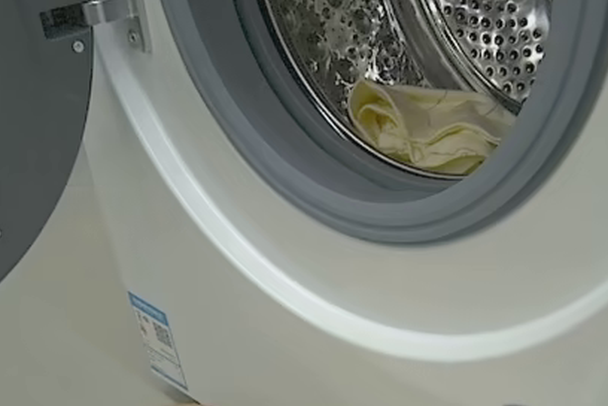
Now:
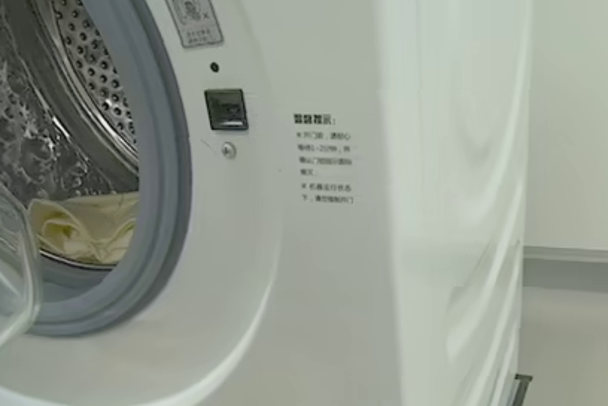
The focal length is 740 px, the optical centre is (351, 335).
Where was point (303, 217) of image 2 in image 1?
out of view
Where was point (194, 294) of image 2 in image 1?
[539, 234]
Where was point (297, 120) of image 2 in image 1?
out of view
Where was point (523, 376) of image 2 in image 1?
out of view
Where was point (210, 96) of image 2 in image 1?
out of view
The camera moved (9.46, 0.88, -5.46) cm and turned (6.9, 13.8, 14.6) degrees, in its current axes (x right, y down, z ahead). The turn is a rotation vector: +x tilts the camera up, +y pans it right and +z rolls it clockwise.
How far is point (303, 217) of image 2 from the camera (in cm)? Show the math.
Match in image 1: out of view, so can't triangulate
Estimated depth ≈ 39.3 cm
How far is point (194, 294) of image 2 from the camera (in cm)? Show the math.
Match in image 1: (539, 234)
Lens distortion: small
With the camera's turn undone = (539, 234) rotated by (-6.9, -13.8, -14.6) degrees = (339, 305)
Parallax in x = 339 - 194 = 145 px
Pixels from centre = 339 - 351 = -12 px
Depth = (focal length * move right - pixels from centre * move ahead) / parallax = (740 * 9.46 - (-12) * (-5.46)) / 145 = (7000.4 - 65.52) / 145 = 6934.88 / 145 = 47.8 cm
